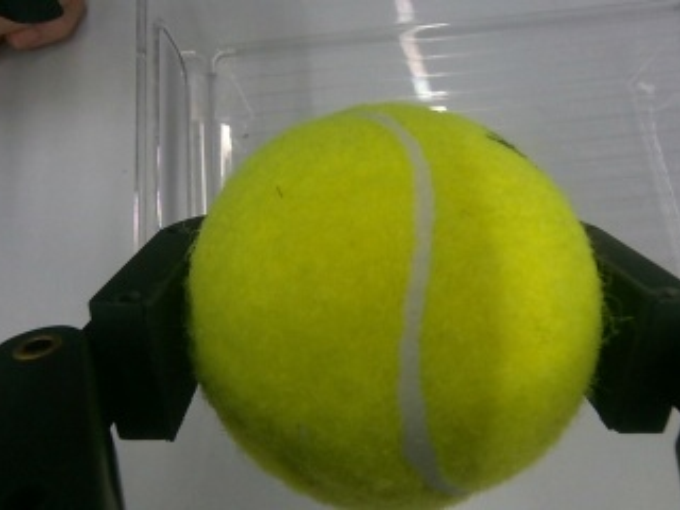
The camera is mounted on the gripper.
Say the depth of the spot at (141,202).
1) 8.8 inches
2) 5.0 inches
3) 2.8 inches
4) 1.6 inches
1
From this vantage point, how far off is the spot at (262,105)?
1) 16.8 inches
2) 9.2 inches
2
Please determine how far apart the spot at (319,421) and the spot at (470,175) are.
1) 1.0 inches
2) 1.6 inches
2
How do the spot at (13,45) and the spot at (470,175) compare, which is closer to the camera?
1) the spot at (13,45)
2) the spot at (470,175)
2
Depth reading at the spot at (154,396)?
1) 0.6 inches
2) 1.4 inches
3) 2.9 inches
3
Camera distance of the spot at (319,421)?
1) 0.5 inches
2) 2.4 inches
3) 1.1 inches
4) 5.1 inches
2
how far away is the spot at (423,447) from the camera in this shot
1) 2.4 inches
2) 1.6 inches
3) 5.0 inches
4) 3.5 inches
1
